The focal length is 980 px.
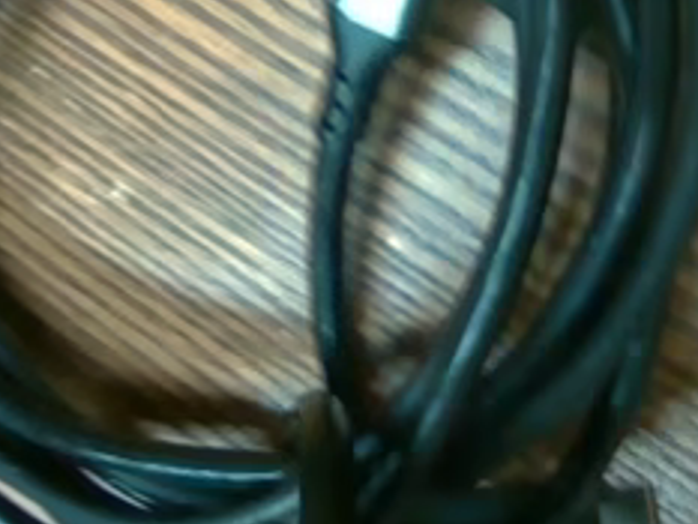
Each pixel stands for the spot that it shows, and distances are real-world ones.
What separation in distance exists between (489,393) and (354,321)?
1.07 inches

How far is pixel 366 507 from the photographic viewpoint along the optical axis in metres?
0.119

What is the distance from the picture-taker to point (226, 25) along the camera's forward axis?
13.4 cm

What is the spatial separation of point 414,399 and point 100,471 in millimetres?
52

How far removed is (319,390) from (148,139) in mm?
44

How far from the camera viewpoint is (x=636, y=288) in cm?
10.6

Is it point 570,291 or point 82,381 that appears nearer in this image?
point 570,291

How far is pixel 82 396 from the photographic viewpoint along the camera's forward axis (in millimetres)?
156

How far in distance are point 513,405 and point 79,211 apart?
0.241 feet

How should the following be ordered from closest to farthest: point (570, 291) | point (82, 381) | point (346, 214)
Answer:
point (570, 291), point (346, 214), point (82, 381)

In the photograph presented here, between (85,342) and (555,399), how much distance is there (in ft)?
0.252

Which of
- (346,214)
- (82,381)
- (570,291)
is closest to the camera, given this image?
(570,291)

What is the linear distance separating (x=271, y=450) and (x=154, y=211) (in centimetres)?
3.9

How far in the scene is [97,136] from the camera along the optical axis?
0.145 meters

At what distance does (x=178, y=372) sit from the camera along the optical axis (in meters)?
0.148

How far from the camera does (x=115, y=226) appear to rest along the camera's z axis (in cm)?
14.7

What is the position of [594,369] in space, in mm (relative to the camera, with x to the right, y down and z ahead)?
(28, 12, 110)

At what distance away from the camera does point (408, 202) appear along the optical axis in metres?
0.130

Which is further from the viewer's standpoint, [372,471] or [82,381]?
[82,381]

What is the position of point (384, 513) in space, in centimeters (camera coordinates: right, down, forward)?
(0.4, 3.0, 11.9)

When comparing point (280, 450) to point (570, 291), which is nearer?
point (570, 291)

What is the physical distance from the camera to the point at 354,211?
13.3 cm

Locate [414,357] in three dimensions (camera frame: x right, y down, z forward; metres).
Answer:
(0.009, 0.013, 0.134)
